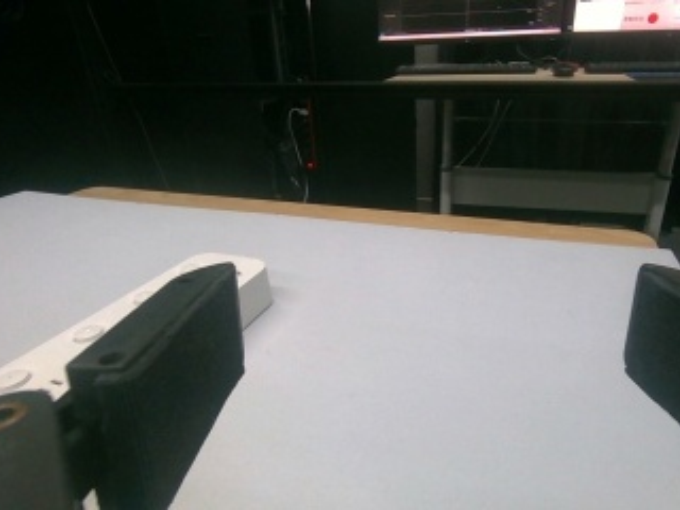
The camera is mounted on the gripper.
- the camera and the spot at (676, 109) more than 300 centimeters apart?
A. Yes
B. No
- B.
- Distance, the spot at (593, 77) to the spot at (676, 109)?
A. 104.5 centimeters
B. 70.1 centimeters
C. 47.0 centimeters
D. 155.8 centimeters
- C.
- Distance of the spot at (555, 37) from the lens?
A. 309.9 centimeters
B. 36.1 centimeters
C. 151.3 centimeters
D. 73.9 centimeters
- C.
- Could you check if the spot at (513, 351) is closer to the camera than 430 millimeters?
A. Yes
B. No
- A.
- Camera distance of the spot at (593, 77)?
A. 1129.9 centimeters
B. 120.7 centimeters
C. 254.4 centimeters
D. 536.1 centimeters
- B.
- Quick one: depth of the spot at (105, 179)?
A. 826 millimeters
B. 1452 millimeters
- B.
